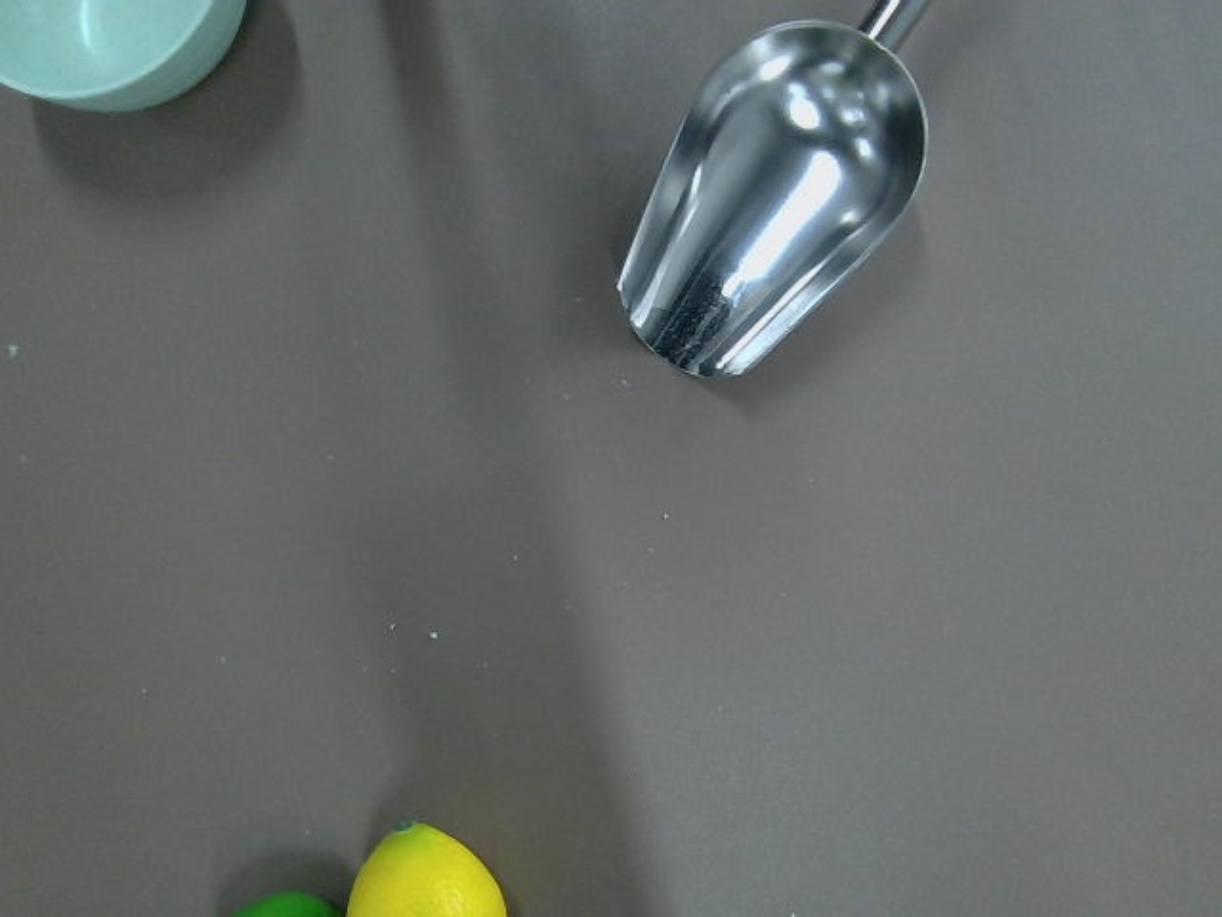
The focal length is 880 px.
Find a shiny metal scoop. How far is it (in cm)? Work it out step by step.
Pixel: (795, 161)
Edges: (684, 122), (888, 229)
Apparent span = √((888 − 684)² + (229 − 122)²) = 230 px
Real span ≈ 9.5 cm
Distance = focal length × real span ÷ apparent span = 880 × 9.5 ÷ 230 = 36.3 cm
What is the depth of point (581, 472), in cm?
39.7
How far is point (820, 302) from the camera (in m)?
0.367
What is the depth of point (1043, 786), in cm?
37.4
